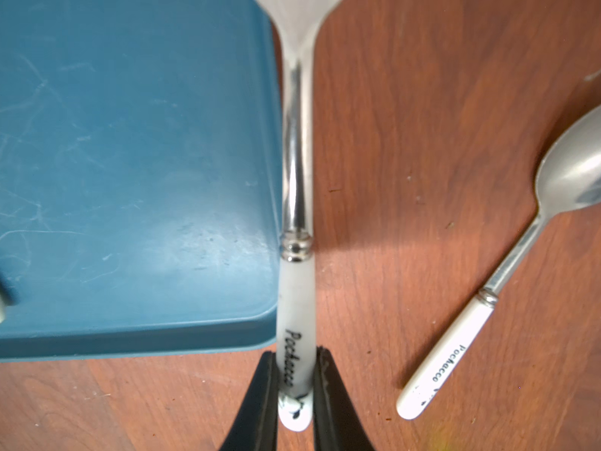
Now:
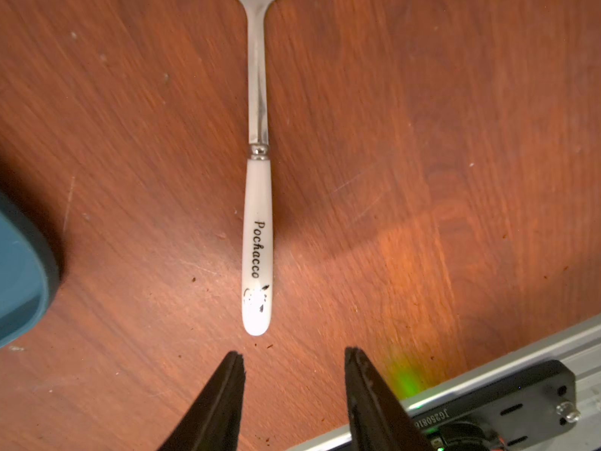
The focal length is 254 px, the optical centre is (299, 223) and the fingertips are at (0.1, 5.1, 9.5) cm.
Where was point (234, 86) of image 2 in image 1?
[493, 247]
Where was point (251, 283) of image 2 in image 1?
[425, 383]
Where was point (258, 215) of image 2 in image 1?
[464, 341]
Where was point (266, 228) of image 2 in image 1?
[463, 351]
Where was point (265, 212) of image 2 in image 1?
[469, 340]
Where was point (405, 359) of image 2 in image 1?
out of view
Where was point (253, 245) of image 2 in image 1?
[447, 359]
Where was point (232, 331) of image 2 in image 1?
[368, 398]
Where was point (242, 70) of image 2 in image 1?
[507, 241]
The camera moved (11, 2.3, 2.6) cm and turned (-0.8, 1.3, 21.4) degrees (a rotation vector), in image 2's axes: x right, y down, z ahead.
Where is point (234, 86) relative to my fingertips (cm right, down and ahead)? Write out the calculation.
Same point in image 1: (493, 247)
Lens distortion: small
With the camera's turn undone = (493, 247) rotated by (0.8, -1.3, -21.4) degrees = (479, 173)
Parallax in x = 479 - 234 = 245 px
Pixels from centre = 479 - 299 = 180 px
Depth = (focal length × move right - pixels from centre × move ahead) / parallax = (254 × 11 - 180 × 2.6) / 245 = (2794 - 468) / 245 = 2326 / 245 = 9.5 cm
Right of the camera ≈ -2.4 cm
Down from the camera ≈ -4.7 cm
Offset = (right, down, depth) - fingertips = (-2.4, -4.7, 9.5) - (0.1, 5.1, 9.5) = (-2.5, -9.8, 0.0) cm
Between the fingers? no
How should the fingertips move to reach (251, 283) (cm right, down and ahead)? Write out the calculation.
Same point in image 1: (425, 383)
Lens distortion: small
With the camera's turn undone = (425, 383) rotated by (0.8, -1.3, -21.4) degrees = (465, 322)
Parallax in x = 465 - 251 = 214 px
Pixels from centre = 465 - 299 = 166 px
Depth = (focal length × move right - pixels from centre × move ahead) / parallax = (254 × 11 - 166 × 2.6) / 214 = (2794 - 431.6) / 214 = 2362.4 / 214 = 11.0 cm
Right of the camera ≈ -2.1 cm
Down from the camera ≈ 2.4 cm
Offset = (right, down, depth) - fingertips = (-2.1, 2.4, 11.0) - (0.1, 5.1, 9.5) = (-2.2, -2.7, 1.5) cm
Between the fingers? no
